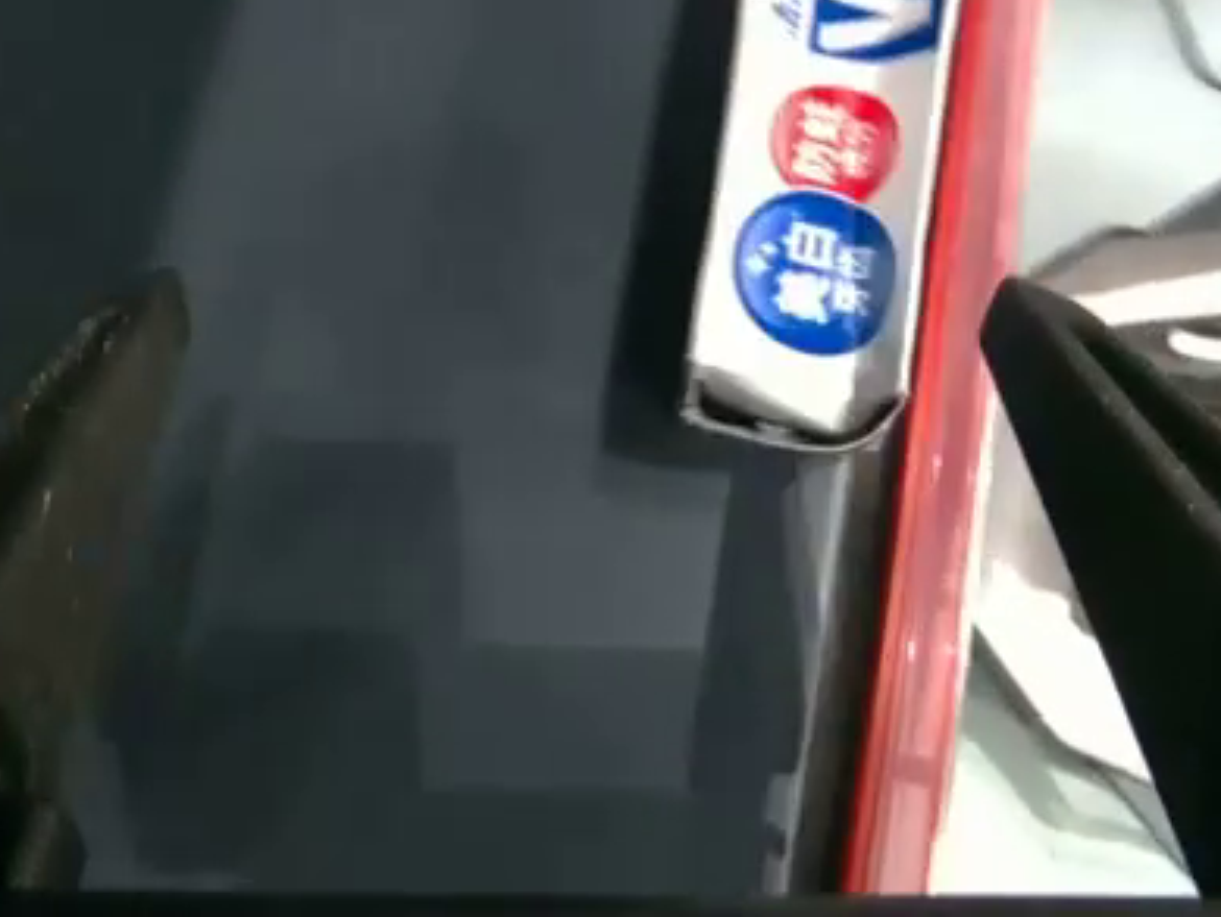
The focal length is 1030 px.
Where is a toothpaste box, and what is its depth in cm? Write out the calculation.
Position in the image: (799, 358)
Edge pixels: (729, 99), (937, 126)
Size in the image = √((937 - 729)² + (126 - 99)²) = 210 px
Real size ≈ 3.7 cm
Depth = focal length × real size / size in the image = 1030 × 3.7 / 210 = 18.1 cm
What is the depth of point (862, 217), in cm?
17.3
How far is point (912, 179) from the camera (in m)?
0.175
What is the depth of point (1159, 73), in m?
1.061
